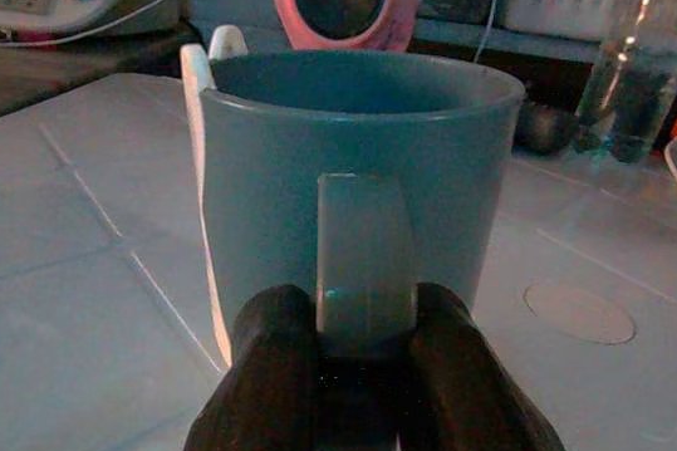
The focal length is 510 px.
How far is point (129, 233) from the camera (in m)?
0.238
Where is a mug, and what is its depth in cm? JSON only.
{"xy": [349, 166], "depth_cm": 9.0}
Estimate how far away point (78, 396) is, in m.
0.155
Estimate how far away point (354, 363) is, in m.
0.078
